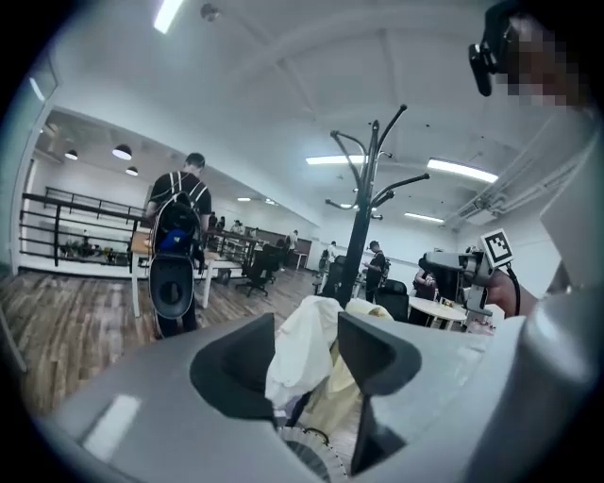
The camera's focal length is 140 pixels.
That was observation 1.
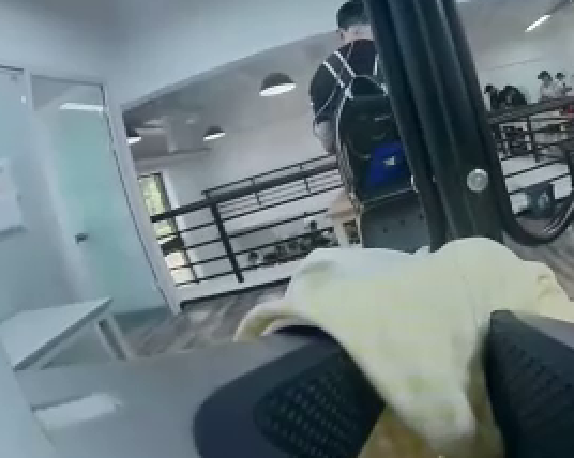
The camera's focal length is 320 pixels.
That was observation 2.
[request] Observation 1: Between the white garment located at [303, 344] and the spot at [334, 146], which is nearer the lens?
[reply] The white garment located at [303, 344]
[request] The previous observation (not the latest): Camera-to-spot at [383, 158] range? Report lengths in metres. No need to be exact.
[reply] Approx. 2.7 metres
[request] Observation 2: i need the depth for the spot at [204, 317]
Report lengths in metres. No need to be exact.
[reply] Approx. 3.2 metres
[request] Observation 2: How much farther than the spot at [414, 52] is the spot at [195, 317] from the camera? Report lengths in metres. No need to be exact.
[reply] Approx. 3.2 metres
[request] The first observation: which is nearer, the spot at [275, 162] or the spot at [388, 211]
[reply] The spot at [275, 162]
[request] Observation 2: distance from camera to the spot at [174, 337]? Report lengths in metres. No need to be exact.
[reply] Approx. 3.0 metres
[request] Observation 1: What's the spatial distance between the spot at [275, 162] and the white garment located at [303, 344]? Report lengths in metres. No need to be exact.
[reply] Approx. 3.9 metres
